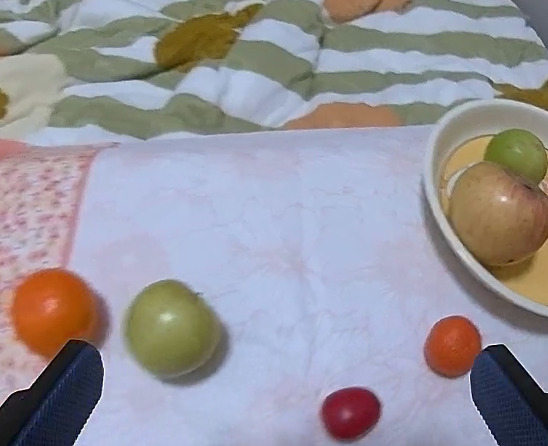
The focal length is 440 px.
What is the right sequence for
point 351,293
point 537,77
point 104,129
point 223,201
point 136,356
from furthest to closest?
point 537,77 → point 104,129 → point 223,201 → point 351,293 → point 136,356

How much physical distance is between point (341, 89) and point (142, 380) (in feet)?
1.748

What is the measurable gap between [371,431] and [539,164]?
0.222 metres

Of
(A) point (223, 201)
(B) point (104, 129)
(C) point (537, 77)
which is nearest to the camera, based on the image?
(A) point (223, 201)

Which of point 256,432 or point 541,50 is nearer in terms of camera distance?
point 256,432

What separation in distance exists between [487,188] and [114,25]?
726mm

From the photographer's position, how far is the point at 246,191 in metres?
0.320

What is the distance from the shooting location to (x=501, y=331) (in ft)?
0.855

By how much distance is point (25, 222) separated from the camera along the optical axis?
1.000ft

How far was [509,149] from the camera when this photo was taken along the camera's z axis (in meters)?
0.286

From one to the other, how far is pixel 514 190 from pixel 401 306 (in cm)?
10.3

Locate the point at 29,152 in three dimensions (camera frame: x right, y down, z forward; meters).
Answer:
(-0.229, -0.065, 0.360)

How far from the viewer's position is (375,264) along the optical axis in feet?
0.949

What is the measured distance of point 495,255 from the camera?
24.6 cm

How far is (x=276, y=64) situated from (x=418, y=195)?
38.0 cm

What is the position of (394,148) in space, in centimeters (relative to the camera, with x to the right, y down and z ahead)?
(9.8, -6.2, 34.7)

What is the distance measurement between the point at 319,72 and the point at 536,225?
0.521 metres

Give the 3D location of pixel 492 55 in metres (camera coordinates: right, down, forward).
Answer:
(0.401, -0.310, 0.696)

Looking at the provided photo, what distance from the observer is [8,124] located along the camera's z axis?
0.615 metres

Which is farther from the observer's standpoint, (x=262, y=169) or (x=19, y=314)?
(x=262, y=169)

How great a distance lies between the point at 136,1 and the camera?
78.4cm

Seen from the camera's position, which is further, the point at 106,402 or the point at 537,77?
the point at 537,77

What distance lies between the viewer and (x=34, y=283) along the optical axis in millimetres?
235
